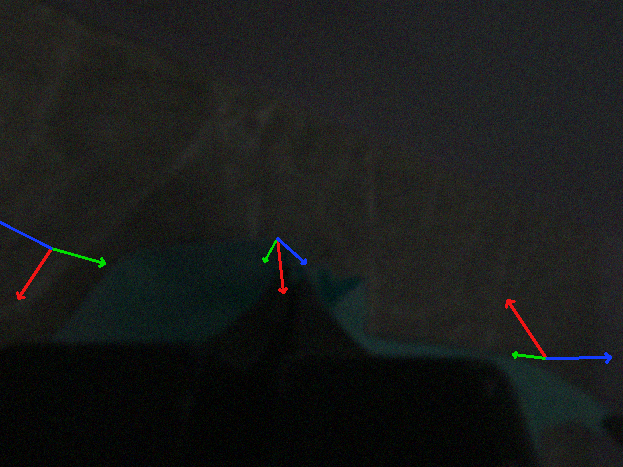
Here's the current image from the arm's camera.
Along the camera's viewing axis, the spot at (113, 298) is 7.0 inches out.
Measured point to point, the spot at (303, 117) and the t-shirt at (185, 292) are 5.1 inches apart.
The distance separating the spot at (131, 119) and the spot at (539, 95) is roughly 8.4 inches.
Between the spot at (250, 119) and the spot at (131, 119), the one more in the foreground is the spot at (131, 119).
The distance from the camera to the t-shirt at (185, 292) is 7.8 inches.
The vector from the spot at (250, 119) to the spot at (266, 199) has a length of 1.9 inches.
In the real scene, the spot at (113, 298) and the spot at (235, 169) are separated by 3.6 inches, point to point.
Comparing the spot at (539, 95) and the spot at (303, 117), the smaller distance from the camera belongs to the spot at (539, 95).
